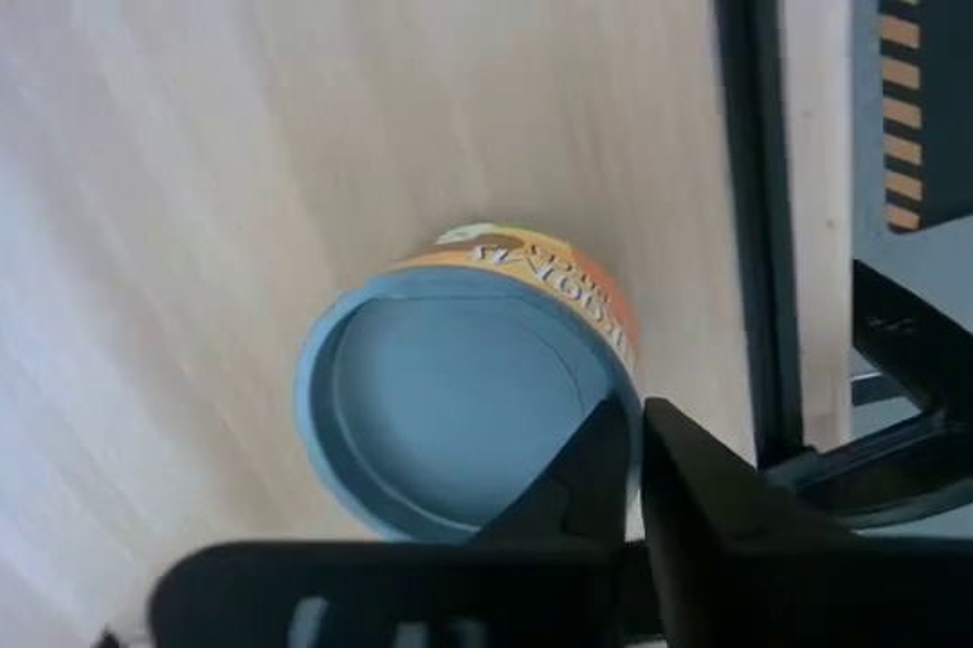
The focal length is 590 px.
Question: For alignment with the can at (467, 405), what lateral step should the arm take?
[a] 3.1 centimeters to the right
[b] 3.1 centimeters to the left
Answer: [b] 3.1 centimeters to the left

